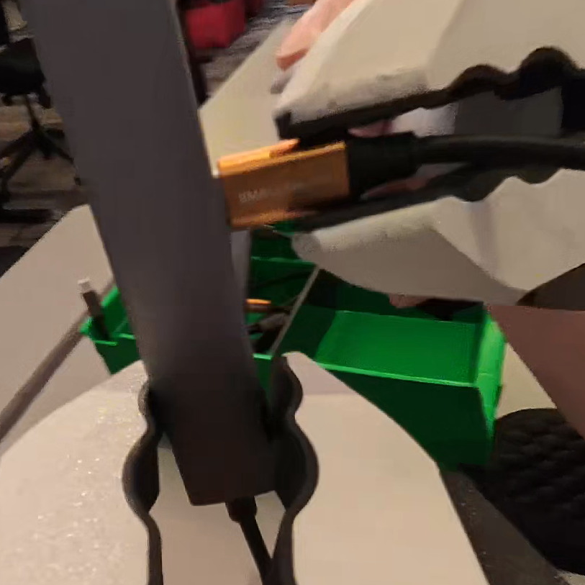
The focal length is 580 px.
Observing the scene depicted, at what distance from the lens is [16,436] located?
47.2cm

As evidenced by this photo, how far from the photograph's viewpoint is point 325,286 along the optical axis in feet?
1.768

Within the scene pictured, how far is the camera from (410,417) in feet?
1.216

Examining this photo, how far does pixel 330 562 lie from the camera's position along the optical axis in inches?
2.87

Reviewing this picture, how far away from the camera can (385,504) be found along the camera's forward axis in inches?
3.34

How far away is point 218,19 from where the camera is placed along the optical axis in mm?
4609

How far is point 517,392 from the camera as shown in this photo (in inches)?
18.70

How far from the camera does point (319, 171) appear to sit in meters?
0.101
